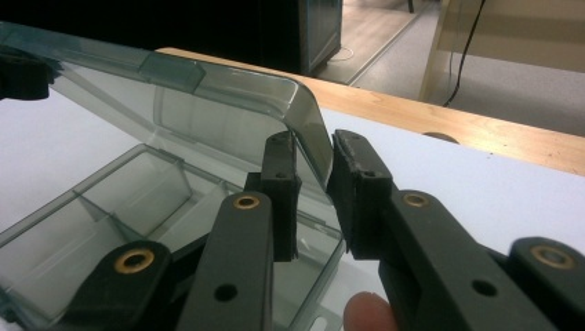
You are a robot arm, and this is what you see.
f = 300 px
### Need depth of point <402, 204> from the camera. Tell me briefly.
Its depth is about 2.9 inches.

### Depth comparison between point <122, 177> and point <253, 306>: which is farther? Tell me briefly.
I'd go with point <122, 177>.

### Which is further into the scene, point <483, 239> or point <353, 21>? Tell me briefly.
Looks like point <353, 21>.

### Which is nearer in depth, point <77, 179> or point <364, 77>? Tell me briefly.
Point <77, 179>, it seems.

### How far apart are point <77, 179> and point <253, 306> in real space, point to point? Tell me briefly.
12.7 inches or so.

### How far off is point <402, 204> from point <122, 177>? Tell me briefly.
Approximately 9.7 inches.

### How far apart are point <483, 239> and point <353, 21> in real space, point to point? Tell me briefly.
The distance is about 114.6 inches.

